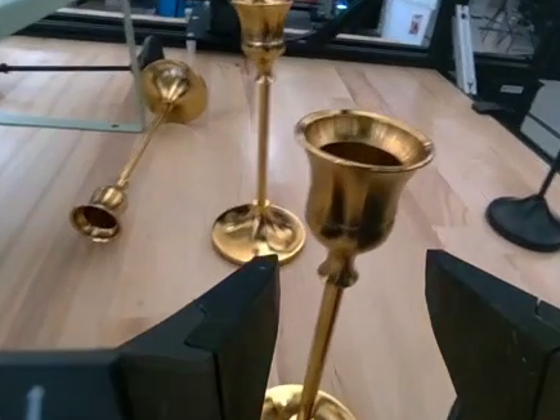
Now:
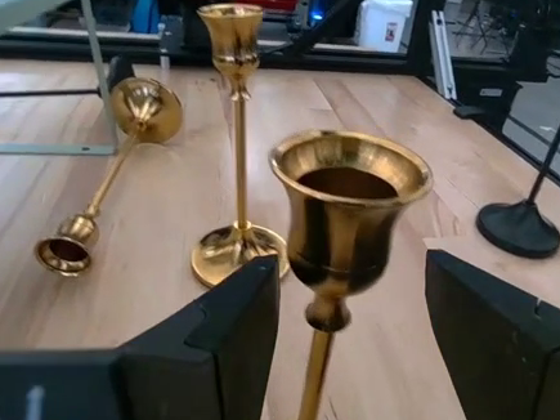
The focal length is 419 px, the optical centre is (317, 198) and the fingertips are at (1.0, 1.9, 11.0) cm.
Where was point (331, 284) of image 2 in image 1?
[343, 241]
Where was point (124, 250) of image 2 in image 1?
[150, 221]
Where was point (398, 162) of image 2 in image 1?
[405, 139]
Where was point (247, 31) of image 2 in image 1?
[275, 18]
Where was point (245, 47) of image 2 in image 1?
[272, 33]
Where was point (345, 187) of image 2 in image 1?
[358, 156]
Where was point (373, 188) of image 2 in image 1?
[383, 159]
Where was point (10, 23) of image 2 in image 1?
[56, 6]
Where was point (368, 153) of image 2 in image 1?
[380, 131]
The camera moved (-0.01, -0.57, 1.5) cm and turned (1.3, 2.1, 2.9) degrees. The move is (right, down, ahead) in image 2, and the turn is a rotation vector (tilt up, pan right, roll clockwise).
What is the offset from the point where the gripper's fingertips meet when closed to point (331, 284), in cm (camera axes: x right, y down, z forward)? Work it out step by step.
In image 1: (343, 241)
Lens distortion: small
With the camera's turn undone = (343, 241) rotated by (-1.3, -2.1, -2.9) degrees = (330, 250)
Parallax in y = 250 - 284 = -34 px
Pixels from centre = 250 - 198 = 52 px
Depth = (focal length * move down - pixels from centre * move ahead) / parallax = (419 * (-0.57) - 52 * 1.5) / (-34) = (-238.83 - 78) / (-34) = -316.83 / (-34) = 9.3 cm
Right of the camera = (x - centre x) * depth / focal length = (331 - 317) * 9.3 / 419 = 0.3 cm
Down from the camera = (y - centre y) * depth / focal length = (284 - 198) * 9.3 / 419 = 1.9 cm
Offset = (right, down, depth) - fingertips = (0.3, 1.9, 9.3) - (1.0, 1.9, 11.0) = (-0.7, 0.0, -1.7) cm
Between the fingers? yes
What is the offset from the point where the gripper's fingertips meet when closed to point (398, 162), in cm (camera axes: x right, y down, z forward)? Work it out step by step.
In image 1: (405, 139)
Lens distortion: small, but the parallax is too slight for a reliable depth
Estimated depth: about 9.3 cm
Right of the camera = (x - centre x) * depth / focal length = (398 - 317) * 9.3 / 419 = 1.8 cm
Down from the camera = (y - centre y) * depth / focal length = (162 - 198) * 9.3 / 419 = -0.8 cm
Offset = (right, down, depth) - fingertips = (1.8, -0.8, 9.3) - (1.0, 1.9, 11.0) = (0.8, -2.7, -1.7) cm
Between the fingers? no
